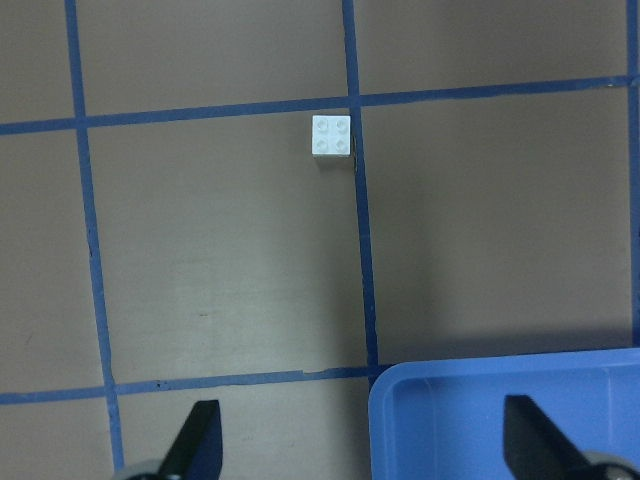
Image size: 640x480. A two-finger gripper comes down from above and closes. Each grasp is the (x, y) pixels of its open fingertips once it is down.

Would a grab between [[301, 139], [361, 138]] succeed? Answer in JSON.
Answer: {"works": true}

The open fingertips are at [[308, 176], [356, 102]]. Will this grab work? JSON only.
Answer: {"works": true}

